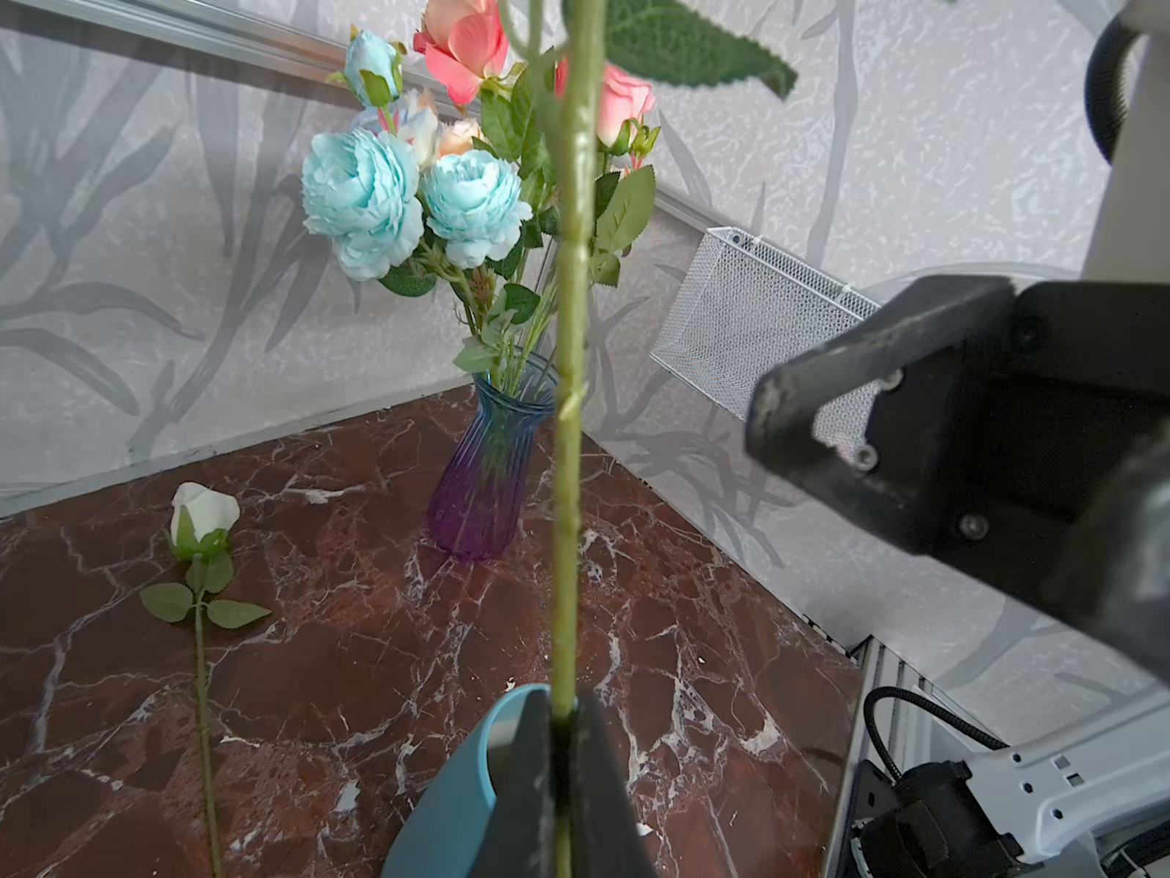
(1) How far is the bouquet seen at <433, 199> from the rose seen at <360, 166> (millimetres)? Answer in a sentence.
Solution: The direct distance between the bouquet seen at <433, 199> and the rose seen at <360, 166> works out to 56 mm.
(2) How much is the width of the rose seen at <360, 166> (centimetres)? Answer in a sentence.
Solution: The span of the rose seen at <360, 166> from edge to edge is 6.2 cm.
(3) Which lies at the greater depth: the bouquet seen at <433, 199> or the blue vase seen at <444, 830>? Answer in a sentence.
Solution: Measured from the camera, the farther of the bouquet seen at <433, 199> and the blue vase seen at <444, 830> is the bouquet.
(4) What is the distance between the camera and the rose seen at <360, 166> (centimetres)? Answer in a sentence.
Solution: Relative to the camera, the rose seen at <360, 166> sits at a depth of 25.6 cm.
